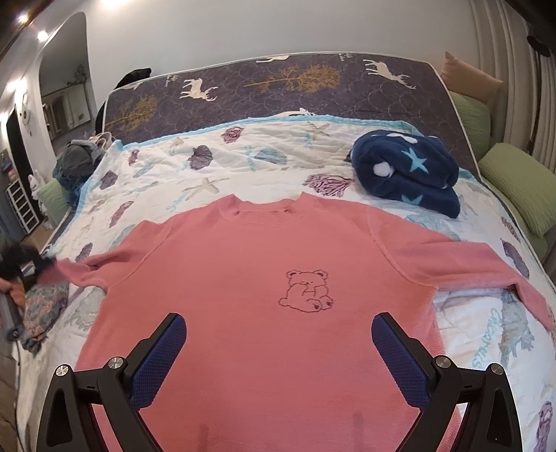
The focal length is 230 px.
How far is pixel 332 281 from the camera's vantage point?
8.48 inches

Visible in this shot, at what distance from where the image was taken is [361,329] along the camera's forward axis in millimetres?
165

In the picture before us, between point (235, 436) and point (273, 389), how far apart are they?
0.047 m

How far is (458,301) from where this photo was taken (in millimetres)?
171

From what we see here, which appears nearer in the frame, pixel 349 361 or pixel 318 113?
pixel 349 361

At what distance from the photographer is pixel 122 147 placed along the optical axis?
0.954 metres

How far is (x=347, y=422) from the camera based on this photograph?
0.104m

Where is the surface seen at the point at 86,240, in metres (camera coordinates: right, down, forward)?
(-0.628, 0.025, 0.543)

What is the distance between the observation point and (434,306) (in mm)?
173

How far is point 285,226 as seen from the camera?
11.75 inches

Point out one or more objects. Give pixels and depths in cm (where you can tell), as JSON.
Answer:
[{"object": "rolled navy star blanket", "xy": [406, 169], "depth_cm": 31.5}, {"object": "folded floral garment", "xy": [44, 308]}, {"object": "pink long-sleeved sweater", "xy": [263, 286], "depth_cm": 21.9}, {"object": "dark deer-print mattress", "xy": [278, 88], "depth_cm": 90.5}, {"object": "seashell quilt", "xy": [241, 176], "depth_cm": 47.9}]

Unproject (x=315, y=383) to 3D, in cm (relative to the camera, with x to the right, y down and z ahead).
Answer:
(2.8, 11.3, 13.4)

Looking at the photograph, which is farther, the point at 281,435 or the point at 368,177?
the point at 368,177

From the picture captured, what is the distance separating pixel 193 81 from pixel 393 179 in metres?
1.185

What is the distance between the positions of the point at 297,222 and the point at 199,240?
0.134 m

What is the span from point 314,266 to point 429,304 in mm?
126

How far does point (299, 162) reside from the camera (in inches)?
27.15

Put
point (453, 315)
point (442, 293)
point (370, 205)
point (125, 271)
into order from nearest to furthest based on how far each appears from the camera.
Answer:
1. point (453, 315)
2. point (442, 293)
3. point (125, 271)
4. point (370, 205)
